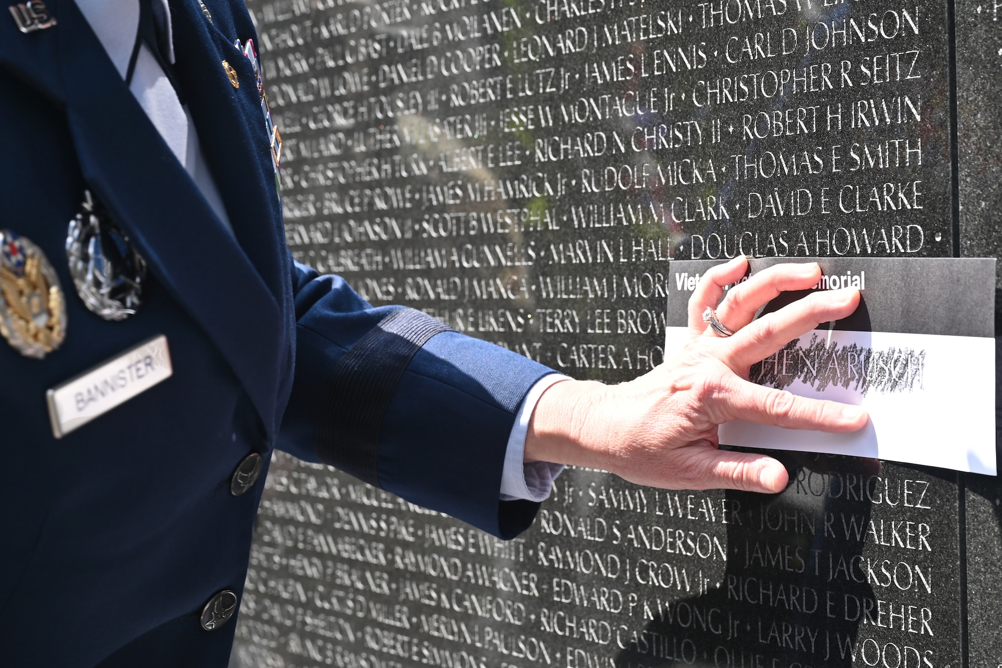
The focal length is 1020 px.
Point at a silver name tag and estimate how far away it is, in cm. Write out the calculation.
Position in the image: (108, 384)
Edges: (50, 418), (168, 351)
Apparent span = √((168 − 50)² + (418 − 351)²) = 136 px
Actual span ≈ 6.5 cm
Depth = focal length × actual span ÷ apparent span = 1020 × 6.5 ÷ 136 = 48.8 cm
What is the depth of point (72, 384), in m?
0.478
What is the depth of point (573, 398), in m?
0.701
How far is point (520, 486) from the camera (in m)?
0.729
